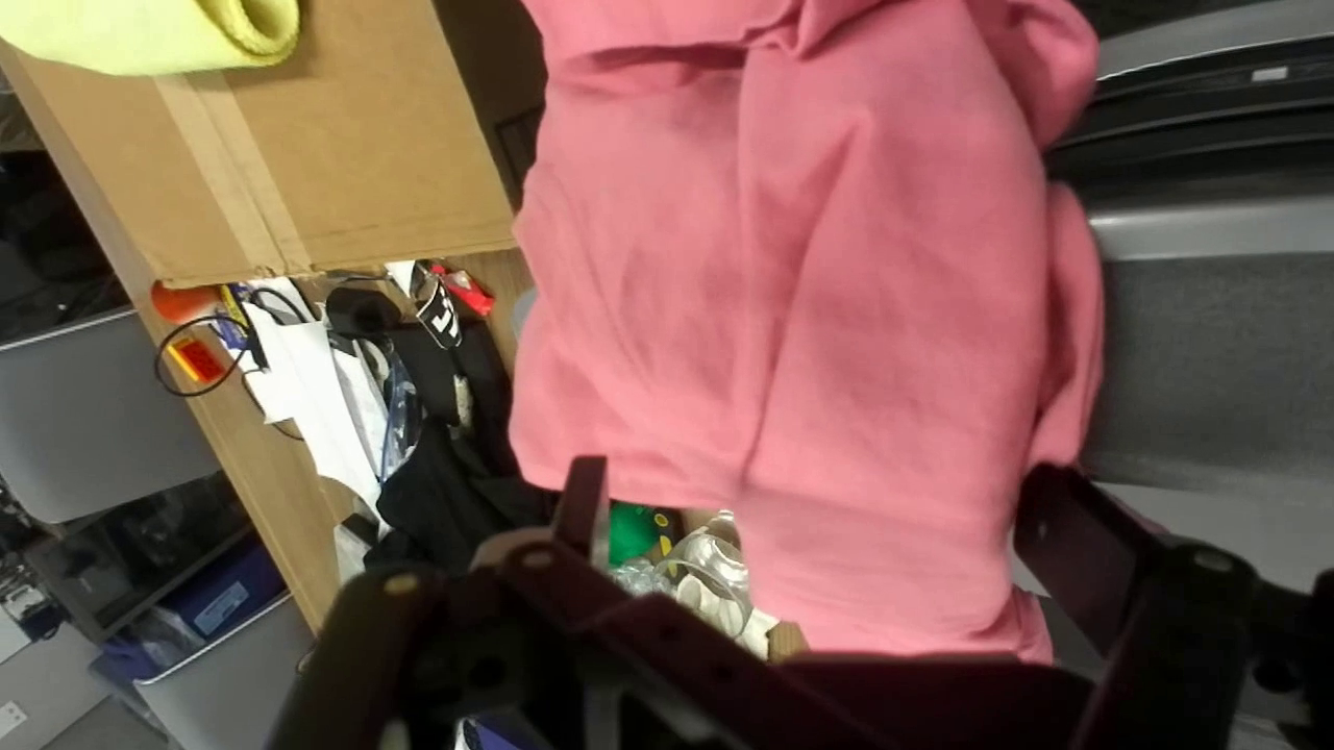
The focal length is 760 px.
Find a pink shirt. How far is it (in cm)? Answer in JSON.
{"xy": [813, 293], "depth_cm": 13.9}
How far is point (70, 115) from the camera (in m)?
0.462
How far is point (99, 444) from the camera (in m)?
1.383
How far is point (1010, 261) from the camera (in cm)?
12.5
